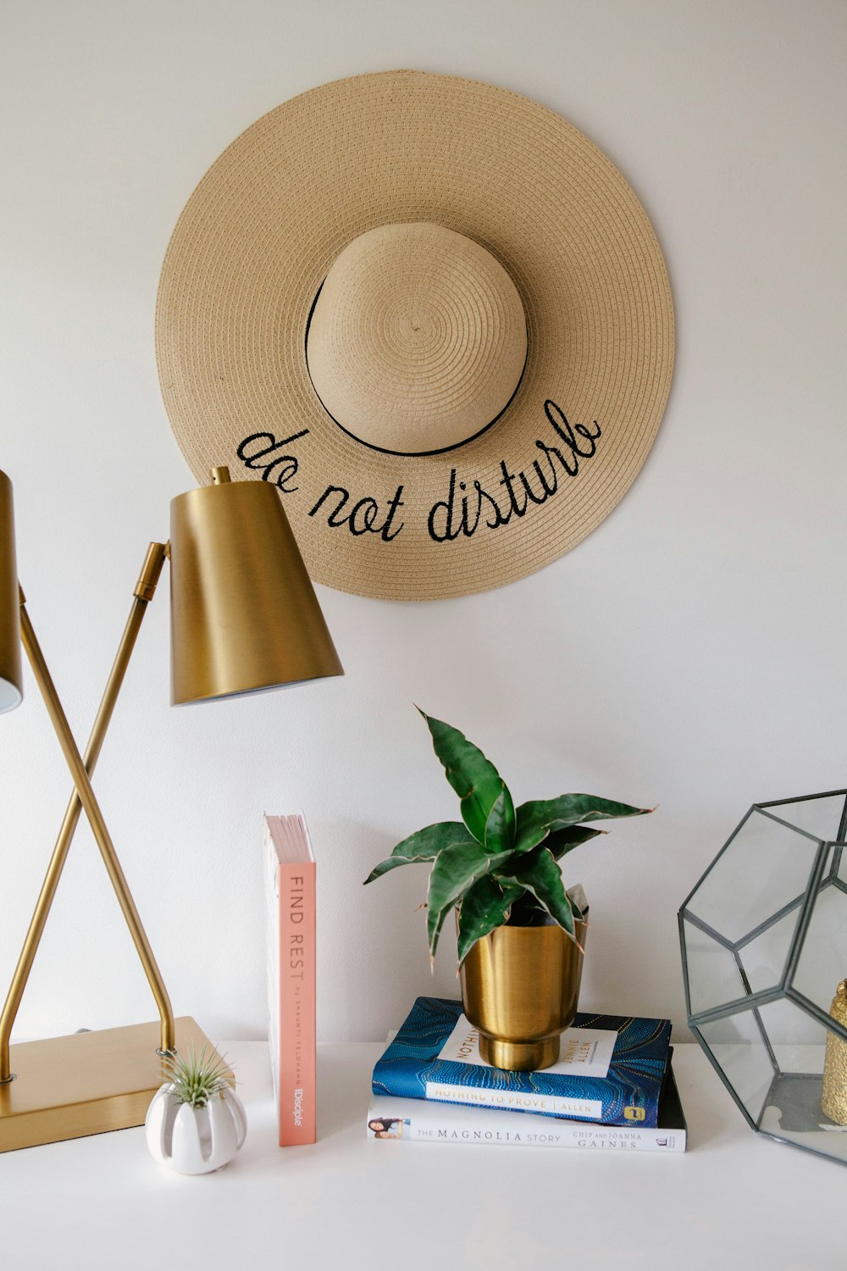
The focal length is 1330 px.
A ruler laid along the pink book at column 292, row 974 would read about twenty-four centimetres.
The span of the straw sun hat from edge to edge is forty-four centimetres.
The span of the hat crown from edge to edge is nineteen centimetres.
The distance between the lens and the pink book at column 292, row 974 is ninety-six centimetres.
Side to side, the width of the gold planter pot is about nine centimetres.
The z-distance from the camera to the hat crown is one hundred seven centimetres.
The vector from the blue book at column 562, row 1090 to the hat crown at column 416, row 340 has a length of fifty-nine centimetres.
